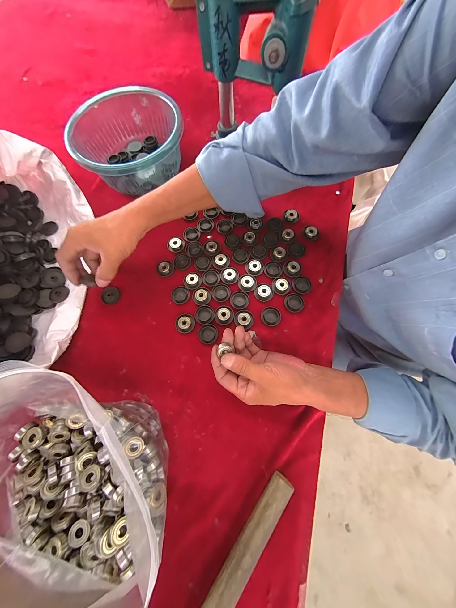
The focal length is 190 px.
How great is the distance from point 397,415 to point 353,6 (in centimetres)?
71.1

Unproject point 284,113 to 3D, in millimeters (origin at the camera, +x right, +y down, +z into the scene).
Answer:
(71, -239, 243)

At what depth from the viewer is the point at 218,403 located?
30.0 cm

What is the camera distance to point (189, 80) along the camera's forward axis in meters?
0.538

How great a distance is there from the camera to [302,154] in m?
0.253

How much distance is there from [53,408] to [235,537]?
27.5 centimetres

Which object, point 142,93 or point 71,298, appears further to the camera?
point 142,93

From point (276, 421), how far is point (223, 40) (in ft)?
1.889

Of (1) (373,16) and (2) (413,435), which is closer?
(2) (413,435)

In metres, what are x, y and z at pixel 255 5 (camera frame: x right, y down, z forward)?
(0.037, -0.401, 0.259)

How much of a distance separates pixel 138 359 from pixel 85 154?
421 millimetres

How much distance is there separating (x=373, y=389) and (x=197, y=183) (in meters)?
0.381

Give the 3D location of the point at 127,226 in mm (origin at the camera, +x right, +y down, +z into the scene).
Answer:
(-142, -109, 273)

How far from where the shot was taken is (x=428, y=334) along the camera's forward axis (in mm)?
229

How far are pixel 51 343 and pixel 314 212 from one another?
528 millimetres

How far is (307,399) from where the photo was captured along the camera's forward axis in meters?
0.244

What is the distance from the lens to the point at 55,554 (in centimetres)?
20.1

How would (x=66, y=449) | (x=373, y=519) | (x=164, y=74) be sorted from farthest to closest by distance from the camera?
(x=373, y=519)
(x=164, y=74)
(x=66, y=449)

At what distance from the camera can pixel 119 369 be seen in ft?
1.062

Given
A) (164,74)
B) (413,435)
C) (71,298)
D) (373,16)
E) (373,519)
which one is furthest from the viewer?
(373,519)

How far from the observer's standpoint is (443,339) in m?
0.208

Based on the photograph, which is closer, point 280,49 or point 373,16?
point 280,49

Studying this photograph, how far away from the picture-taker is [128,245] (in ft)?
0.926
